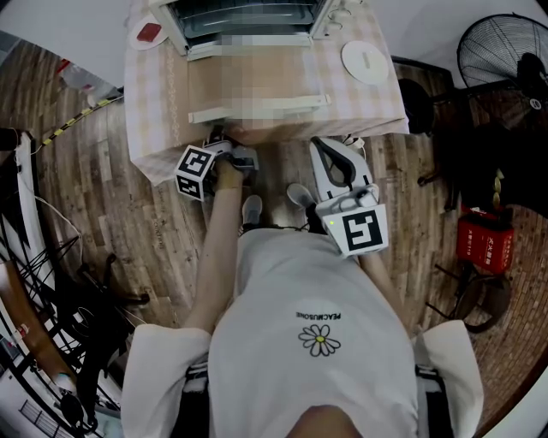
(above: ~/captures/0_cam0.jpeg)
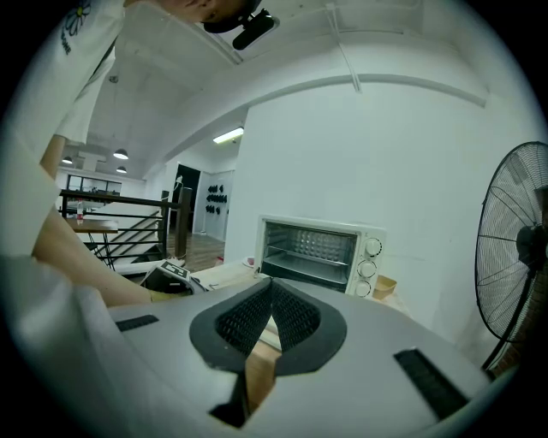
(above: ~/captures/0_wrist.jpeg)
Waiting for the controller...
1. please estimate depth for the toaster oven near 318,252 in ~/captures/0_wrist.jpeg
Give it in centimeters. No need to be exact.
around 60 centimeters
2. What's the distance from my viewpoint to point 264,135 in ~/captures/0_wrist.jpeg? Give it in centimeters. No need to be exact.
around 97 centimeters
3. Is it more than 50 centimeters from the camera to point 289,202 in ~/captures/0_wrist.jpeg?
yes
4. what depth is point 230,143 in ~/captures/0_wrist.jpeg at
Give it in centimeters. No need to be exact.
around 347 centimeters
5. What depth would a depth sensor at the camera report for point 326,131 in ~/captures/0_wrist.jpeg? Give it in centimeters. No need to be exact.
around 72 centimeters
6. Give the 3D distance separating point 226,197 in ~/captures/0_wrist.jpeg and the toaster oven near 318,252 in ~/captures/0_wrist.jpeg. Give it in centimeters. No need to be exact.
around 356 centimeters
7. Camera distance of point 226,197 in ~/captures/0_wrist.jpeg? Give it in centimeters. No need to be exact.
around 369 centimeters
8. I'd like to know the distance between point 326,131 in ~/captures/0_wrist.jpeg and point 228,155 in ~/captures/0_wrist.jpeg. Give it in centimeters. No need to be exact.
around 361 centimeters
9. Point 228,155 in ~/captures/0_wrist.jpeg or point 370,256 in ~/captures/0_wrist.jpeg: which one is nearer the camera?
point 370,256 in ~/captures/0_wrist.jpeg
